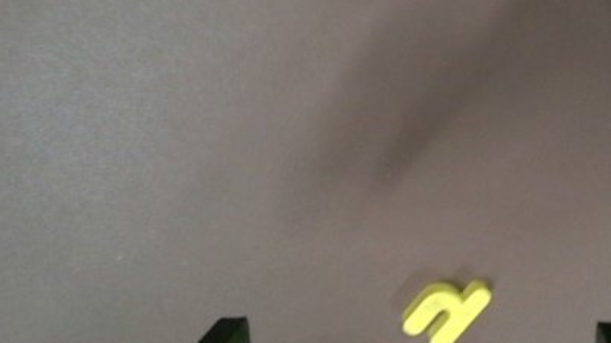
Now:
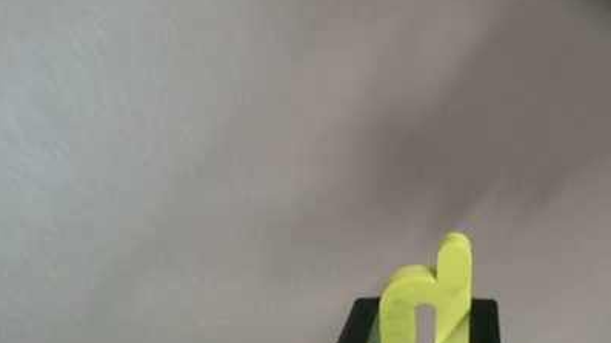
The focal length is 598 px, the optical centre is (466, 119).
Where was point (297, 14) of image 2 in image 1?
[367, 17]
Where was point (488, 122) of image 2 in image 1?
[538, 114]
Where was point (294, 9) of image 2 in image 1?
[364, 13]
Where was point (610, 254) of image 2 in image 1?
out of view
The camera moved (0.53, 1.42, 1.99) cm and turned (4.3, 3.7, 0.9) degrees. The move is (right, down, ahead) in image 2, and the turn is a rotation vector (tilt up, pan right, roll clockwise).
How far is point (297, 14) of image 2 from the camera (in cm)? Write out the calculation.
Match in image 1: (367, 17)
Lens distortion: small
Without the rotation = (367, 17) rotated by (-4.3, -3.7, -0.9) degrees = (327, 64)
Shift in y = 64 − 14 = 50 px
Pixels from centre = 64 − 119 = -55 px
Depth = (focal length × move down − pixels from centre × move ahead) ÷ shift = (598 × 1.42 − (-55) × 1.99) ÷ 50 = (849.16 − (-109.45)) ÷ 50 = 958.61 ÷ 50 = 19.2 cm
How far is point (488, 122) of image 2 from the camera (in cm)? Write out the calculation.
Match in image 1: (538, 114)
Lens distortion: small
Without the rotation = (538, 114) rotated by (-4.3, -3.7, -0.9) degrees = (499, 158)
Shift in y = 158 − 122 = 36 px
Pixels from centre = 158 − 119 = 39 px
Depth = (focal length × move down − pixels from centre × move ahead) ÷ shift = (598 × 1.42 − 39 × 1.99) ÷ 36 = (849.16 − 77.61) ÷ 36 = 771.55 ÷ 36 = 21.4 cm
